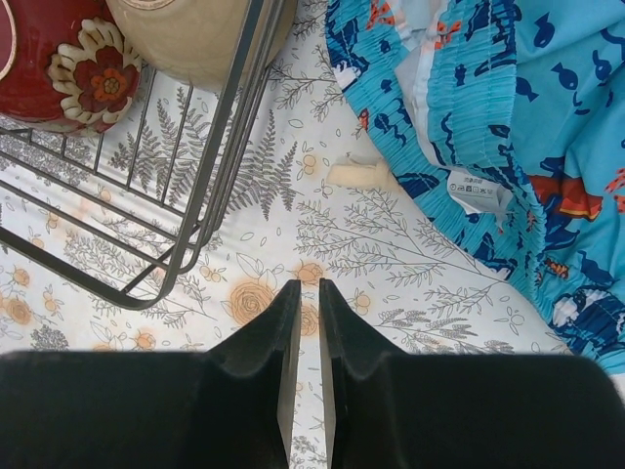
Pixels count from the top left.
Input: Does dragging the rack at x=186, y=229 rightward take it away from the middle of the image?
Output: no
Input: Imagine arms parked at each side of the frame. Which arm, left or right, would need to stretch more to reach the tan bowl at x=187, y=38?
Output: right
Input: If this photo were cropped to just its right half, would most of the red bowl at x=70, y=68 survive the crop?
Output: no
